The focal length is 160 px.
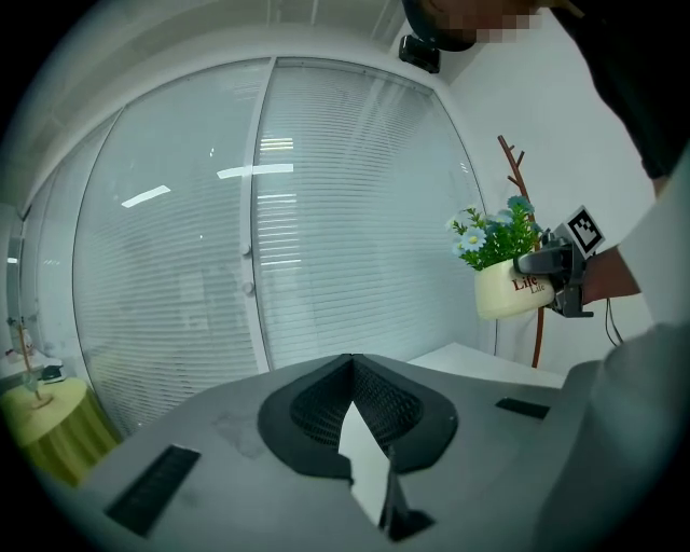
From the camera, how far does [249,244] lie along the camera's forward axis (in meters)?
0.352

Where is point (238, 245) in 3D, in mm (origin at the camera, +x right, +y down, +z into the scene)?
(-257, -73, 346)

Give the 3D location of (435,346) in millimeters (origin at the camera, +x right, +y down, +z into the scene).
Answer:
(308, 247, 498)

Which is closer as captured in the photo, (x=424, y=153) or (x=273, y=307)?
(x=273, y=307)

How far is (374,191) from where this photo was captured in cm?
43.6

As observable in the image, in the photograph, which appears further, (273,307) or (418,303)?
(418,303)

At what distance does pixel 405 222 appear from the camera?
1.510 feet

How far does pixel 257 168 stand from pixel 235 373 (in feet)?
1.792

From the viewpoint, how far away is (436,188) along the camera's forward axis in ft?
1.615

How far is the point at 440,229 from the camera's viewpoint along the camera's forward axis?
0.494 m

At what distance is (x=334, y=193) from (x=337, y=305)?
0.299 m

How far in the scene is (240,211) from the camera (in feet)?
1.132

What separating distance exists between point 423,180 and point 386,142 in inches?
7.00

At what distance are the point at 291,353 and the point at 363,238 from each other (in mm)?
358

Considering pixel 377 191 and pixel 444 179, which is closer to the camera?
pixel 377 191

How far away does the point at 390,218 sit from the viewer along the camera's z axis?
448mm

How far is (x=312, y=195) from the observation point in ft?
1.293

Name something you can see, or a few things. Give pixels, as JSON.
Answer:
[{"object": "pot", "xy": [506, 290]}]
